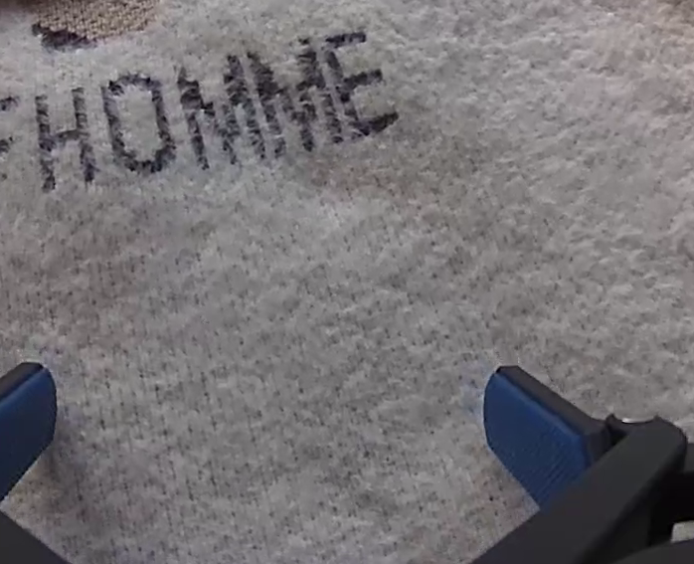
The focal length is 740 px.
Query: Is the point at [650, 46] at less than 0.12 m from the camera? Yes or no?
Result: no
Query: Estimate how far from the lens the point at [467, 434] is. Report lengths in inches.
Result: approximately 6.4 in
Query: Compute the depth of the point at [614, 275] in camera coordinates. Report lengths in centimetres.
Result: approximately 18.2 cm
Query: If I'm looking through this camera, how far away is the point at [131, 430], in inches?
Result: approximately 6.0 in
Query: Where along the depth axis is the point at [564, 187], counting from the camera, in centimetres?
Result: approximately 19.2 cm
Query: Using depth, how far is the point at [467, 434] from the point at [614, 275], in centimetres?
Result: approximately 5.8 cm
